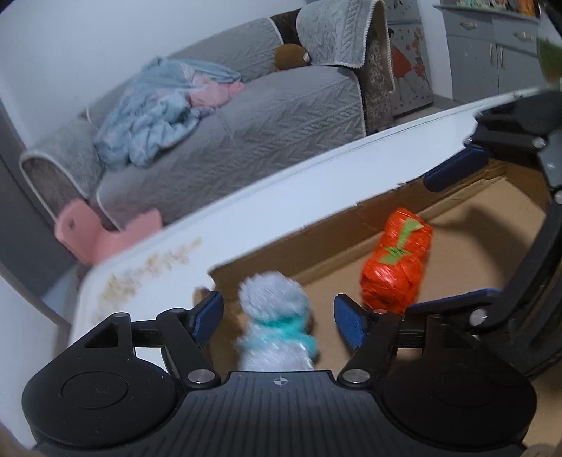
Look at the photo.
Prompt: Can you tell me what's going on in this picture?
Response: A black gripper reaches over an open cardboard box holding a red wrapped item and a small white and turquoise item, with a sofa and a child-sized chair in the background.

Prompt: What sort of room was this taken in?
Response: A living room or similar home space.

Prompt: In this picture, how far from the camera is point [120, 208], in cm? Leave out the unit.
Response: 85

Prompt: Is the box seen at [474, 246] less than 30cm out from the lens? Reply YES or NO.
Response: YES

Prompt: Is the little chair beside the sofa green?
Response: No, it's pink.

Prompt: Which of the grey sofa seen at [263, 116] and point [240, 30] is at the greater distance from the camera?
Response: point [240, 30]

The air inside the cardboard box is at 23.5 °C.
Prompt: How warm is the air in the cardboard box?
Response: The air in the cardboard box is at 23.5 °C.

